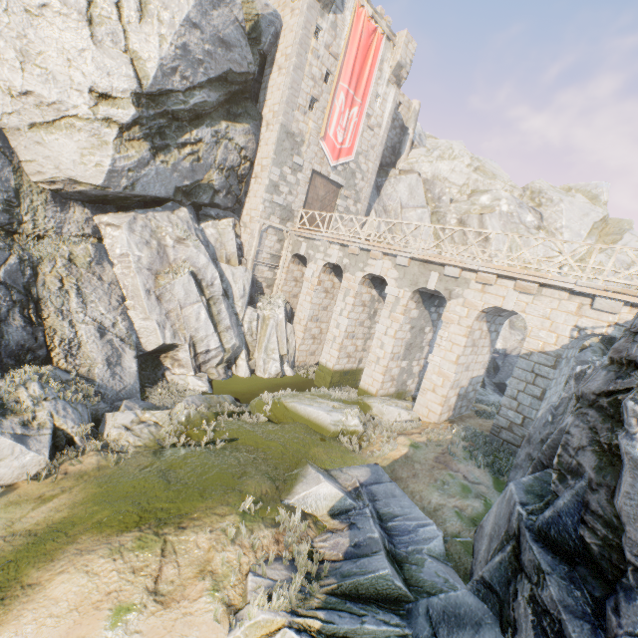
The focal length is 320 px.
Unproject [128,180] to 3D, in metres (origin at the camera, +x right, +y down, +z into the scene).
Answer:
(-7.98, -5.77, 13.34)

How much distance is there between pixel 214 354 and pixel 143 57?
1259cm

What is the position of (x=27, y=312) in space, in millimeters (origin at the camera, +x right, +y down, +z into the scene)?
(-9648, -214, 10555)

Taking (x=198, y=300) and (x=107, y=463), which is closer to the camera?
(x=107, y=463)

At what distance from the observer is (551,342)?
10641 mm

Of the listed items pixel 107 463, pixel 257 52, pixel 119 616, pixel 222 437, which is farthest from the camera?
pixel 257 52

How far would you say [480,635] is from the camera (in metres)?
4.50

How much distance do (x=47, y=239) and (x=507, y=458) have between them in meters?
18.3

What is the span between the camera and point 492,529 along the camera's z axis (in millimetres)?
5766

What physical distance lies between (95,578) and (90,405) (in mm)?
6442

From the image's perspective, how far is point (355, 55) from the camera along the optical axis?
63.8 feet

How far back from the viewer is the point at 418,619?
5266 millimetres

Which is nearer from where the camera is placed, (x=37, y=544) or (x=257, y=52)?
(x=37, y=544)

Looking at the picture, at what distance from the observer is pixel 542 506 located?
5.04m

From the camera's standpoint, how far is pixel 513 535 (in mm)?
4871

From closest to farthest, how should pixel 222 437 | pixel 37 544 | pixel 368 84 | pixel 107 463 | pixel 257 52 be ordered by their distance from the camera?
pixel 37 544 < pixel 107 463 < pixel 222 437 < pixel 257 52 < pixel 368 84

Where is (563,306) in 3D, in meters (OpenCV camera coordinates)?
(8.04, -0.41, 10.48)

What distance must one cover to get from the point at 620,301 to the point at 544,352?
2480 millimetres

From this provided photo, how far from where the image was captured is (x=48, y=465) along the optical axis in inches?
317

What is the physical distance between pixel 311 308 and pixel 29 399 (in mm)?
13047

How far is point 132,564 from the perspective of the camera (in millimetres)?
5660

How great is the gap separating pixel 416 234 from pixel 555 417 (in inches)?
882
